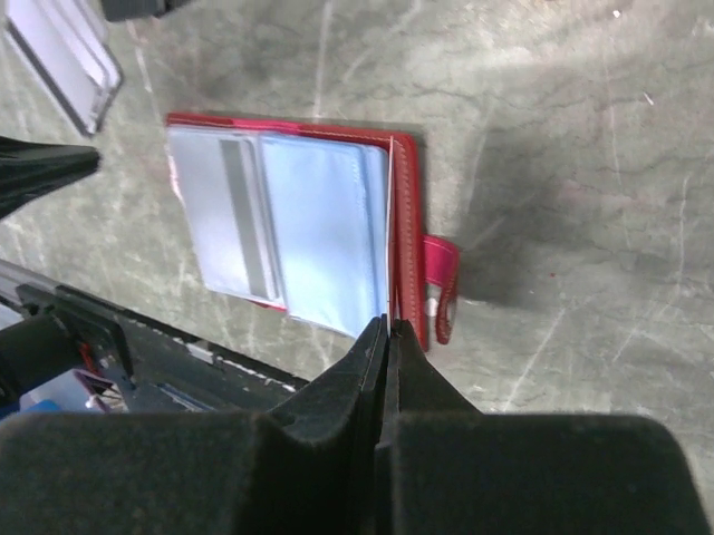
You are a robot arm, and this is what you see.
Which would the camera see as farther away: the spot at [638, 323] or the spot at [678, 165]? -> The spot at [638, 323]
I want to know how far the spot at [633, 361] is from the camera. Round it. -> 16 cm
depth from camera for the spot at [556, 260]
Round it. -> 17 cm
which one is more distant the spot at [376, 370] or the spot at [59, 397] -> The spot at [59, 397]
